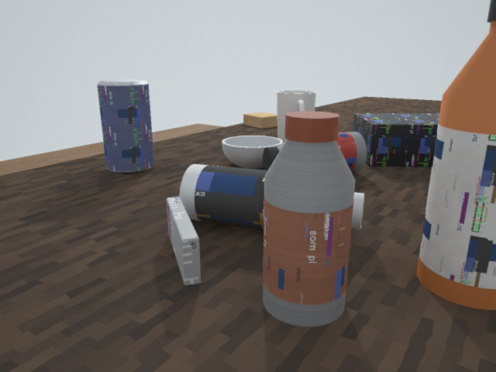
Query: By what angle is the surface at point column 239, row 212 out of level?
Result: About 79°.
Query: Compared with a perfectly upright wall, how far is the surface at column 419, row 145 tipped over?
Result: About 0°.
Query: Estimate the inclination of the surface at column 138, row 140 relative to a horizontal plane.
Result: About 90°.
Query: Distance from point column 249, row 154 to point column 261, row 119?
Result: About 37 centimeters.
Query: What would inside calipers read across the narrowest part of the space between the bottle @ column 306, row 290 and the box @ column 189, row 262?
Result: About 5 centimeters.
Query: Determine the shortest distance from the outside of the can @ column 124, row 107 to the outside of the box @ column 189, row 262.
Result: About 21 centimeters.
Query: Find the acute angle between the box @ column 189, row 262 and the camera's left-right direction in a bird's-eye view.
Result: About 72°.
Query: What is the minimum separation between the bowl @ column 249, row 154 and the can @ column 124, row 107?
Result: About 10 centimeters.
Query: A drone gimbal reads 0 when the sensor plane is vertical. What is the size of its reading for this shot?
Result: About 18°.
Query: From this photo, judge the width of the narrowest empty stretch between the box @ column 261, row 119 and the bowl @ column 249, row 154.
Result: About 28 centimeters.
